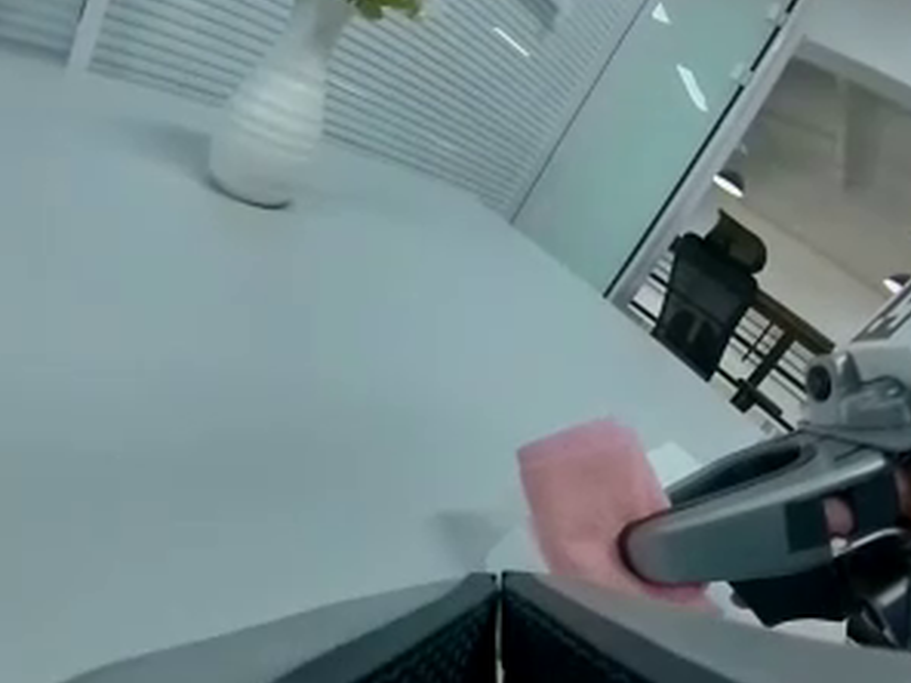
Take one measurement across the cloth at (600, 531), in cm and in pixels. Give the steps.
True size: about 5.5 cm
Edges: (542, 556), (667, 504)
Apparent size = sqrt((667 - 542)^2 + (556 - 504)^2) = 135 px
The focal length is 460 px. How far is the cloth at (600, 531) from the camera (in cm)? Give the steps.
Distance = focal length * true size / apparent size = 460 * 5.5 / 135 = 18.7 cm
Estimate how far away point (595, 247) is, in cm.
188.6
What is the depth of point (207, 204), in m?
0.350
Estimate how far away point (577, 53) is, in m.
1.149
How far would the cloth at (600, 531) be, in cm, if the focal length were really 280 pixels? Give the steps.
Distance = focal length * true size / apparent size = 280 * 5.5 / 135 = 11.4 cm
